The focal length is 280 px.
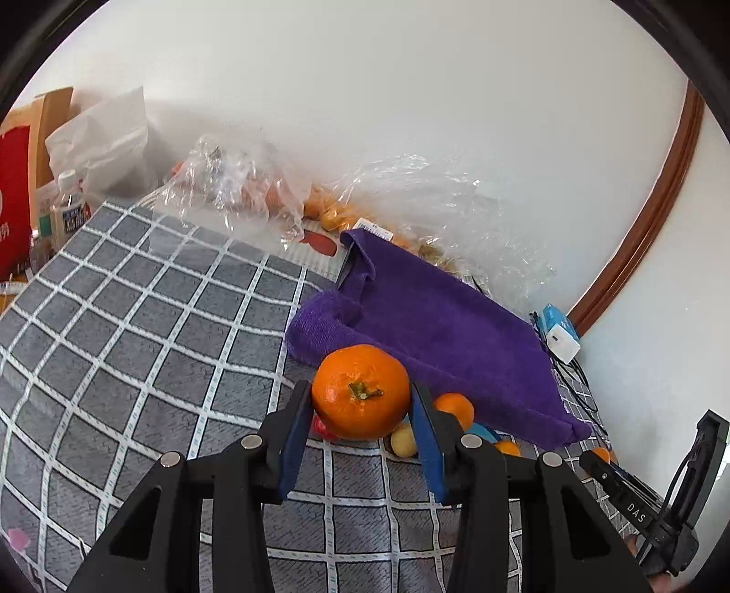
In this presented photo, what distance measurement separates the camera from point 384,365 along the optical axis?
0.112 m

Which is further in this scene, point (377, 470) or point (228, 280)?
point (228, 280)

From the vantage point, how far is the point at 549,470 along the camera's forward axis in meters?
0.057

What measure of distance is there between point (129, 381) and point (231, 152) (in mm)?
291

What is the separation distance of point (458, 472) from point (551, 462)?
0.029 m

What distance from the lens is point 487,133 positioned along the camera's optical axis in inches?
15.19

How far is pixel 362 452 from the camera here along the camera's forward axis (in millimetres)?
179

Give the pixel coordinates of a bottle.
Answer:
(69,210)

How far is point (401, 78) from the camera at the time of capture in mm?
333

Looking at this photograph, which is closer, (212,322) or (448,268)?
(212,322)

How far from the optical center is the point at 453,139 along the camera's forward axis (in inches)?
15.68

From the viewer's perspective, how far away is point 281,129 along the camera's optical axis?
38.5 centimetres

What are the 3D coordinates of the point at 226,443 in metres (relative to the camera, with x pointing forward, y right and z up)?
(0.139, -0.079, -0.074)

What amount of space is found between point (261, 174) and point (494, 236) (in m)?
0.398

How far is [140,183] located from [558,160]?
78.7cm

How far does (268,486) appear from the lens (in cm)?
6.1

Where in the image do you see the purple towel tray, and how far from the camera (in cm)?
(438,333), 32.5 cm

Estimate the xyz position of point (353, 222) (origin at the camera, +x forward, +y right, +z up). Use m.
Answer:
(0.401, -0.011, 0.141)

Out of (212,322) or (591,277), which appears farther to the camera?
(591,277)
